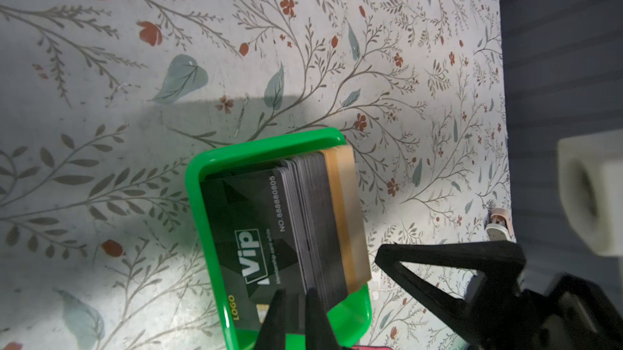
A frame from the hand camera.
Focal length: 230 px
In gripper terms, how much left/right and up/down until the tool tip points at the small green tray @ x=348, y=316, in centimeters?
Right by 3.9 centimeters / down by 7.1 centimeters
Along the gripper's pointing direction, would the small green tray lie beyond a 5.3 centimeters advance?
No
